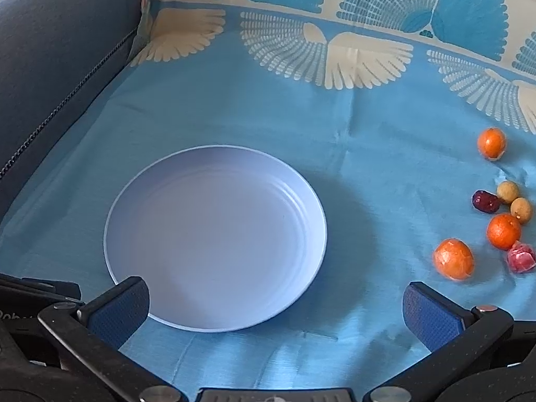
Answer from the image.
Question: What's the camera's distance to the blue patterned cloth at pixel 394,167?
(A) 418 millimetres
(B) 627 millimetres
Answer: (A) 418 millimetres

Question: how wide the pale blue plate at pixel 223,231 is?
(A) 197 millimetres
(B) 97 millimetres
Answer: (A) 197 millimetres

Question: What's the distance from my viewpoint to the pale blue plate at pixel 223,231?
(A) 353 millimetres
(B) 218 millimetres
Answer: (A) 353 millimetres

